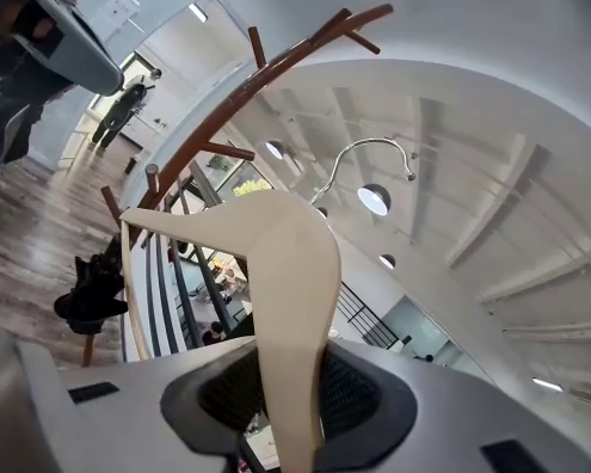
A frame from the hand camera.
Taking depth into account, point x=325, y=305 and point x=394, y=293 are 6.78 m apart.
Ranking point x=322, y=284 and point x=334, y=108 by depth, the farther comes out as point x=334, y=108.
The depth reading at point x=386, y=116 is 2.73 m.
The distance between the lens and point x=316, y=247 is 0.10 m.
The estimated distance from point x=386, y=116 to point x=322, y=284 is 3.77 m.
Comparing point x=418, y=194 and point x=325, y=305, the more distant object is point x=418, y=194.
